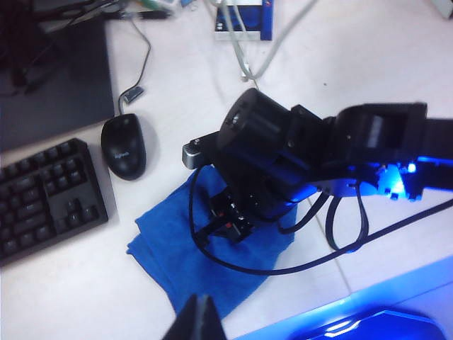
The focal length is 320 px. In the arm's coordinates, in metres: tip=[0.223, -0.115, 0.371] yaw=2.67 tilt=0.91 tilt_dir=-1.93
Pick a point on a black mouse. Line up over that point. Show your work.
Black mouse: at (122, 137)
Going straight down, the gripper lands at: (260, 306)
Error right in the picture ≈ -0.199 m
Error up in the picture ≈ 0.226 m
Picture right, in the arm's axes = (cos(yaw), sin(yaw)) = (cos(2.67), sin(2.67)) = (-0.891, 0.454)
Picture up, in the arm's axes = (-sin(yaw), cos(yaw)) = (-0.454, -0.891)
Move = error right × picture right + error up × picture up = -0.199 × (-0.891, 0.454) + 0.226 × (-0.454, -0.891) = (0.075, -0.292) m
Target = tip + move = (0.223, -0.115) + (0.075, -0.292) = (0.298, -0.407) m
Distance to move = √(0.075² + (-0.292)²) = 0.301 m
Lined up before the move (within 0.02 m)? 0.301 ≥ 0.02, so no
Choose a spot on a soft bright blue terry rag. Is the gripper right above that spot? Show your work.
Soft bright blue terry rag: at (164, 249)
Going straight down, the gripper lands at: (260, 306)
Error right in the picture ≈ -0.123 m
Error up in the picture ≈ 0.065 m
Picture right, in the arm's axes = (cos(yaw), sin(yaw)) = (cos(2.67), sin(2.67)) = (-0.891, 0.454)
Picture up, in the arm's axes = (-sin(yaw), cos(yaw)) = (-0.454, -0.891)
Move = error right × picture right + error up × picture up = -0.123 × (-0.891, 0.454) + 0.065 × (-0.454, -0.891) = (0.080, -0.114) m
Target = tip + move = (0.223, -0.115) + (0.080, -0.114) = (0.303, -0.229) m
Distance to move = √(0.080² + (-0.114)²) = 0.139 m
Lined up (within 0.02 m)? 0.139 ≥ 0.02, so no
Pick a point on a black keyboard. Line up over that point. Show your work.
Black keyboard: at (51, 197)
Going straight down, the gripper lands at: (260, 306)
Error right in the picture ≈ -0.293 m
Error up in the picture ≈ 0.136 m
Picture right, in the arm's axes = (cos(yaw), sin(yaw)) = (cos(2.67), sin(2.67)) = (-0.891, 0.454)
Picture up, in the arm's axes = (-sin(yaw), cos(yaw)) = (-0.454, -0.891)
Move = error right × picture right + error up × picture up = -0.293 × (-0.891, 0.454) + 0.136 × (-0.454, -0.891) = (0.199, -0.254) m
Target = tip + move = (0.223, -0.115) + (0.199, -0.254) = (0.422, -0.369) m
Distance to move = √(0.199² + (-0.254)²) = 0.323 m
Lined up before the move (within 0.02 m)? 0.323 ≥ 0.02, so no
